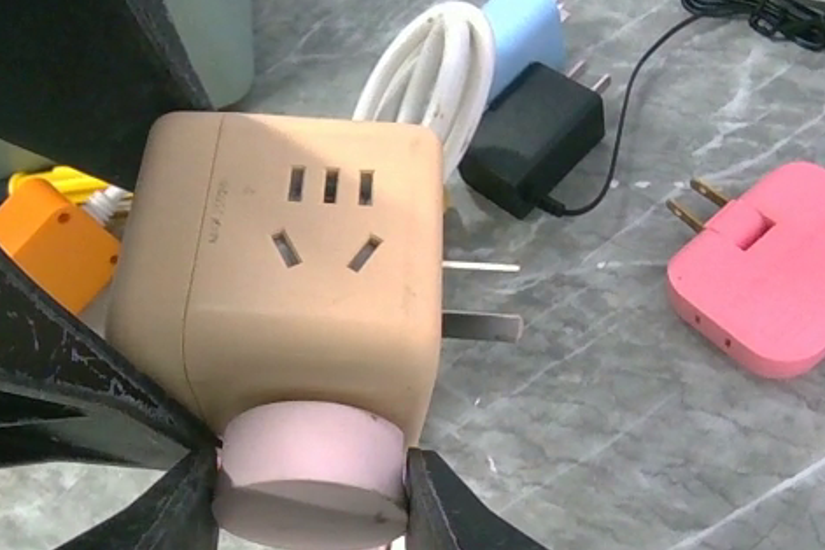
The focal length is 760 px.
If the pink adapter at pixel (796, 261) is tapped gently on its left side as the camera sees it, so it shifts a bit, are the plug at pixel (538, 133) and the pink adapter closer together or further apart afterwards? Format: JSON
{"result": "further apart"}
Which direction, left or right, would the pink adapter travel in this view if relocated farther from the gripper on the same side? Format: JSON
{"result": "right"}
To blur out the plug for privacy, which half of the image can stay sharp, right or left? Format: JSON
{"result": "left"}
